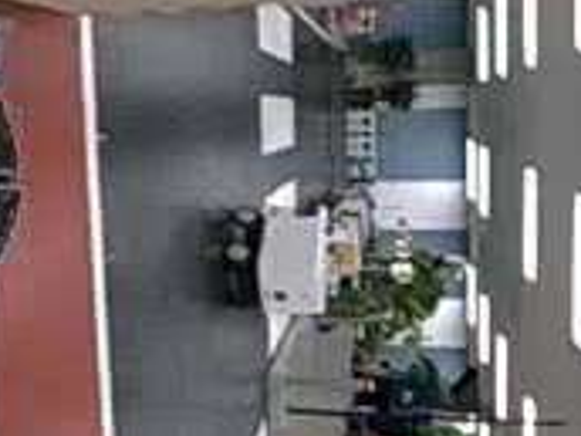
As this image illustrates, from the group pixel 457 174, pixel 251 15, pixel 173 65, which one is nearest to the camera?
pixel 173 65

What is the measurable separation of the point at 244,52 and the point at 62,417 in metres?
3.773

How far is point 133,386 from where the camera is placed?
11.038ft

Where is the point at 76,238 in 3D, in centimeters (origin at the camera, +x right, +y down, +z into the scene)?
(-81.5, 7.5, 275.0)

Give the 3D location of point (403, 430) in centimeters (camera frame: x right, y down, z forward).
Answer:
(190.5, 361.4, 1274.0)

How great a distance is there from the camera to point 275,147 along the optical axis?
7.128m

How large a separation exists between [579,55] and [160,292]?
415.8 cm

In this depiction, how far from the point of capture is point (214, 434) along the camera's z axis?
4793mm

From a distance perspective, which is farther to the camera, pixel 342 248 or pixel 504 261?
pixel 504 261

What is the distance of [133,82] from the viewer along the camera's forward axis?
3.352 meters

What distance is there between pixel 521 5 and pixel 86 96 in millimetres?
6831

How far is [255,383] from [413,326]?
317.6 cm

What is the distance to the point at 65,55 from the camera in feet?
8.697

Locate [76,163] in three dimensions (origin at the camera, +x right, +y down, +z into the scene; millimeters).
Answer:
(-818, -207, 2745)

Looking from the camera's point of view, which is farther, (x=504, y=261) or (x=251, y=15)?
(x=504, y=261)

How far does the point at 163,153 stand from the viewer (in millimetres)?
3801

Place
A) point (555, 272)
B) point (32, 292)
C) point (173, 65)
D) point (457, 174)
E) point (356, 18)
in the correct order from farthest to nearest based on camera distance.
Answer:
point (457, 174) → point (356, 18) → point (555, 272) → point (173, 65) → point (32, 292)

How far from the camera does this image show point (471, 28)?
44.194 ft

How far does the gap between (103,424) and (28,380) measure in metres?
0.694

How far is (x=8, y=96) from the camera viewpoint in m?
2.240

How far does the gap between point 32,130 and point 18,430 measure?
0.975 metres

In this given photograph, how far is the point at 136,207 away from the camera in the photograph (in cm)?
338.7

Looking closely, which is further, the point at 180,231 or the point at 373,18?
the point at 373,18
